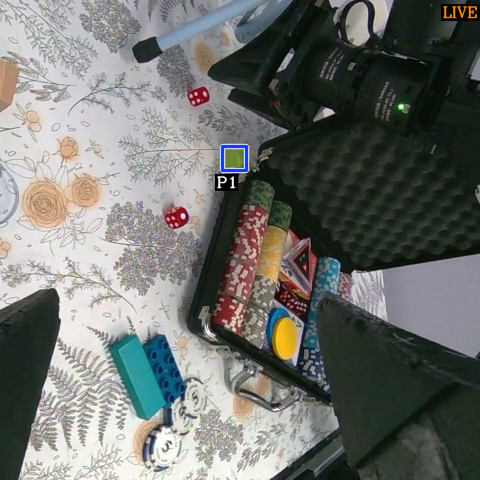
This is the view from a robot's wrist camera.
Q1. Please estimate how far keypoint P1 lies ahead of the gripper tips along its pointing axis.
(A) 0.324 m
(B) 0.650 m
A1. (A) 0.324 m

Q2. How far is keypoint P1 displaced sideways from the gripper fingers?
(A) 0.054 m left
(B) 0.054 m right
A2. (B) 0.054 m right

